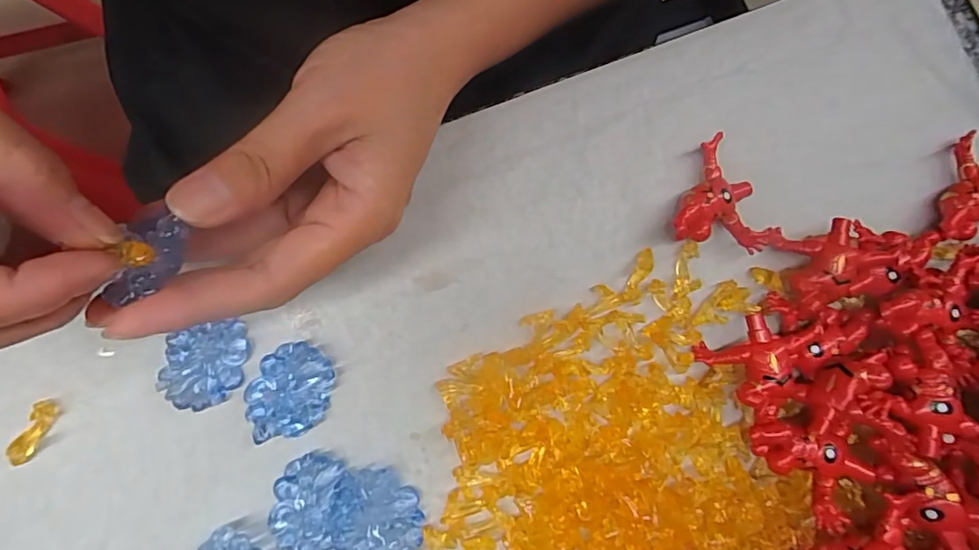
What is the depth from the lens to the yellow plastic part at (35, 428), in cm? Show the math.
Opposite edges: (54, 398), (11, 465)
True size across the line of sight ≈ 2.9 cm
Size in the image = sqrt((54 - 11)^2 + (465 - 398)^2) = 80 px
Focal length ≈ 540 px
Distance from the camera = focal length * true size / size in the image = 540 * 2.9 / 80 = 19.6 cm
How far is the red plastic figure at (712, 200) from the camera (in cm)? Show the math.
Opposite edges: (719, 131), (760, 251)
True size across the line of sight ≈ 5.2 cm
Size in the image = sqrt((760 - 719)^2 + (251 - 131)^2) = 127 px
Distance from the camera = focal length * true size / size in the image = 540 * 5.2 / 127 = 22.1 cm
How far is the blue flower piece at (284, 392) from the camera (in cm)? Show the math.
Opposite edges: (289, 342), (289, 437)
True size across the line of sight ≈ 3.7 cm
Size in the image = 437 - 342 = 95 px
Distance from the camera = focal length * true size / size in the image = 540 * 3.7 / 95 = 21.0 cm
